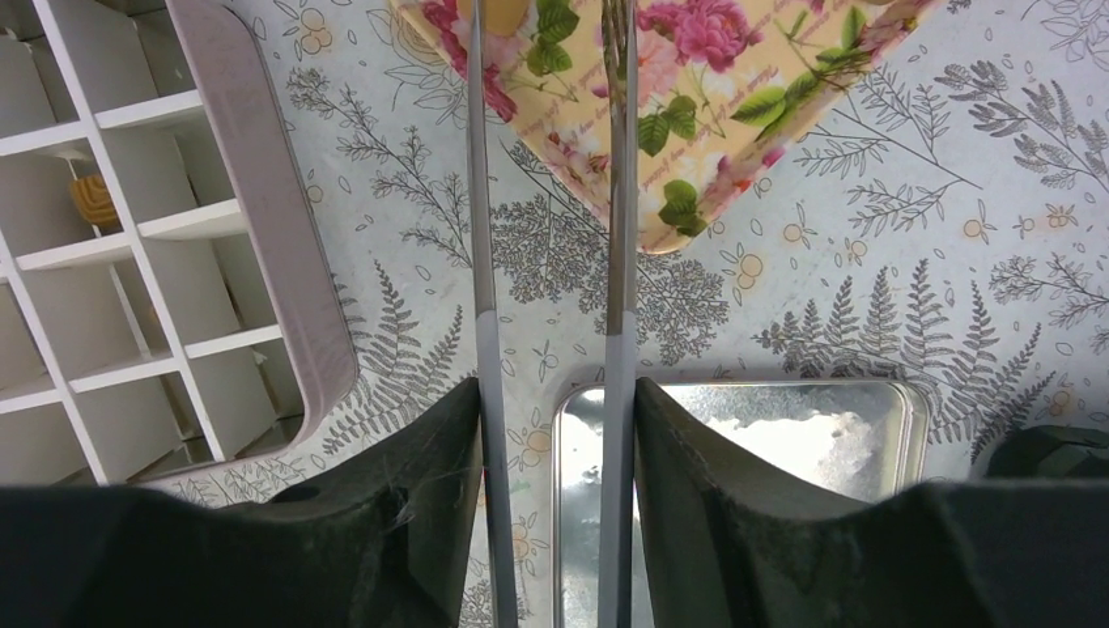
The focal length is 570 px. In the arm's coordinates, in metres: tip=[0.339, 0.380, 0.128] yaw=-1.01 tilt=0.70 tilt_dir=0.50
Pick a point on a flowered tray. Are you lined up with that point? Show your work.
Flowered tray: at (748, 62)
Spot straight below the gripper: (548, 314)
Offset right in the image ~ 0.089 m
Offset up in the image ~ 0.111 m
Image right, in the arm's axes = (cos(yaw), sin(yaw)) = (cos(-1.01), sin(-1.01)) = (0.532, -0.847)
Image up, in the arm's axes = (-sin(yaw), cos(yaw)) = (0.847, 0.532)
Move = offset right * image right + offset up * image up = 0.089 * (0.532, -0.847) + 0.111 * (0.847, 0.532) = (0.141, -0.016) m
Target = tip + move = (0.339, 0.380) + (0.141, -0.016) = (0.480, 0.364) m
Distance to move = sqrt(0.141**2 + (-0.016)**2) = 0.142 m
Lined up (within 0.02 m)? 0.142 >= 0.02, so no
